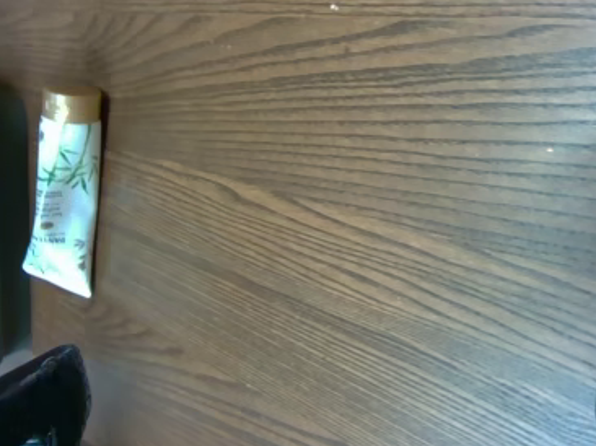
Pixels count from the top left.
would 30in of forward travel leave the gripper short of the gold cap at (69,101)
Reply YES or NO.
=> NO
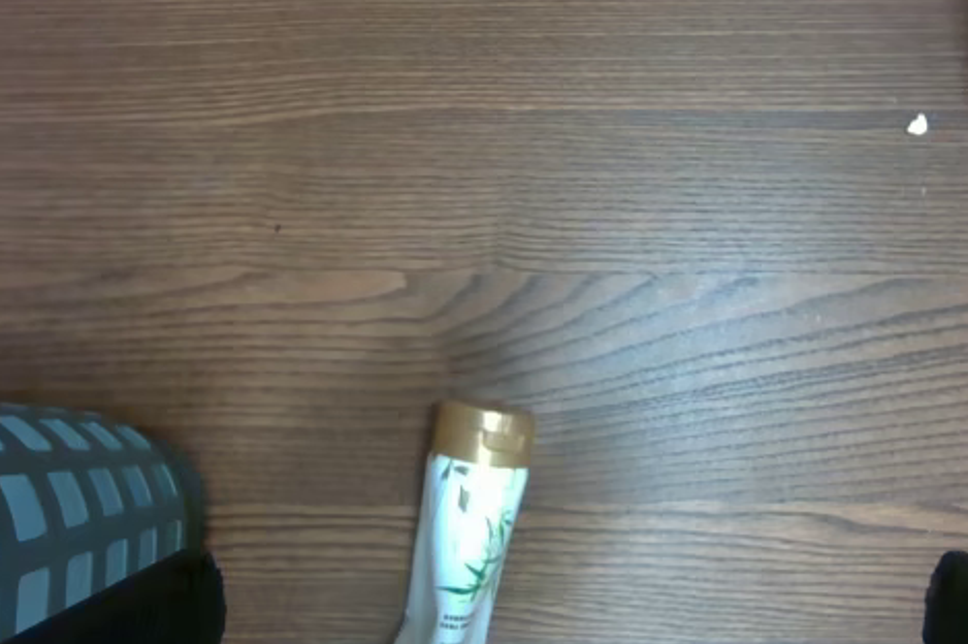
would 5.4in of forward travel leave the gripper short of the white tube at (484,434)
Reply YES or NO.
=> YES
